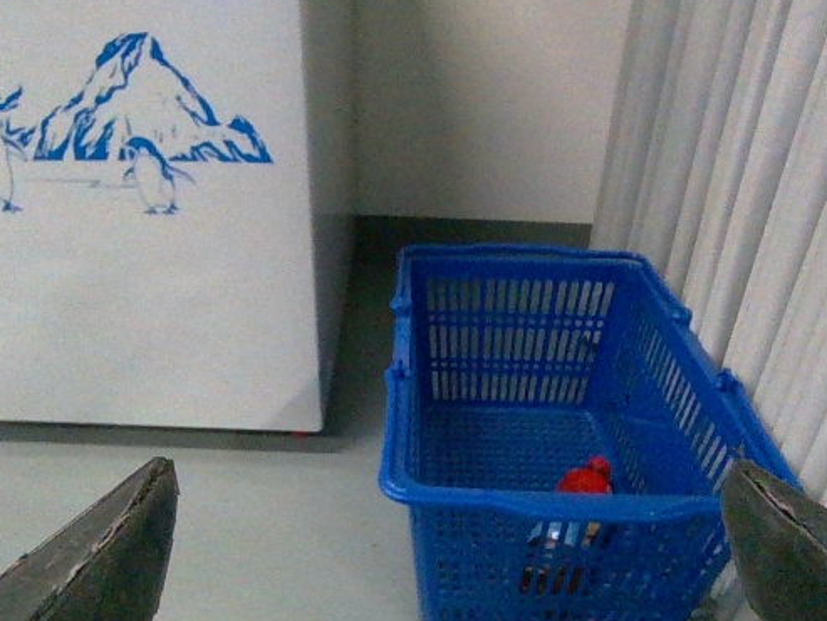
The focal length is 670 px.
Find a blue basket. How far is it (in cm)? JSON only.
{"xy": [490, 588], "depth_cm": 63.9}
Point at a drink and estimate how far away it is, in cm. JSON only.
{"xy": [586, 475], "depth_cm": 79.9}
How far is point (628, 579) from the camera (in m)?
0.614
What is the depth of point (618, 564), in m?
0.603
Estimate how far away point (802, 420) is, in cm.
53.1
